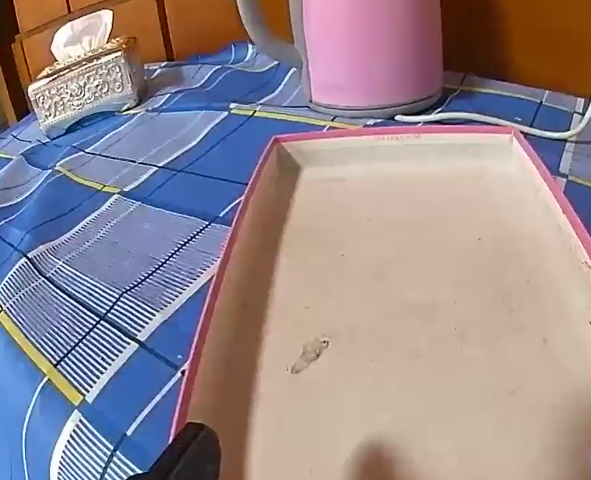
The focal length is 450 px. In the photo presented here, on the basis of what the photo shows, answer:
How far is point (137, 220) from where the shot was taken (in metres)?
0.351

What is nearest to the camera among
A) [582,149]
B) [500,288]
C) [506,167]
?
[500,288]

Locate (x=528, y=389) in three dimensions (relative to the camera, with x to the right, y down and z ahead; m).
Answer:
(0.099, 0.064, 0.167)

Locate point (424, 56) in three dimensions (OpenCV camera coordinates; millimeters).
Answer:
(113, -178, 394)

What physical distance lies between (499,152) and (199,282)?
232mm

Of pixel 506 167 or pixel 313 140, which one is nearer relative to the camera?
pixel 506 167

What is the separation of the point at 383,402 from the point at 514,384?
0.058 metres

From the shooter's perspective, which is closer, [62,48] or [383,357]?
[383,357]

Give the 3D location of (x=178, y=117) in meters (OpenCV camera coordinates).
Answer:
(-0.147, -0.149, 0.530)

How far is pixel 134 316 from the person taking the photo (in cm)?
25.5

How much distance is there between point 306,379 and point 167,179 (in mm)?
264

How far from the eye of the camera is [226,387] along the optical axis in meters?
0.196

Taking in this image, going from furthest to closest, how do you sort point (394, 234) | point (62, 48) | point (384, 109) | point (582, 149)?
point (62, 48), point (384, 109), point (582, 149), point (394, 234)

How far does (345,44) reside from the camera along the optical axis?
0.383 m

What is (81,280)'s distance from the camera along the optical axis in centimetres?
29.7

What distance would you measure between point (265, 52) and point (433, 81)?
16.7cm

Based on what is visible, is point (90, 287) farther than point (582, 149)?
No

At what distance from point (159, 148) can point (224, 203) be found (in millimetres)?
172

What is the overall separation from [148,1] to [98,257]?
2.240 feet

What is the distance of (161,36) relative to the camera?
31.74 inches

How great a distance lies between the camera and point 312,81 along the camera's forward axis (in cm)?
42.8

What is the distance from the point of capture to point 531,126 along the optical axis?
1.241ft

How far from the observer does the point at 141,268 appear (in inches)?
11.60
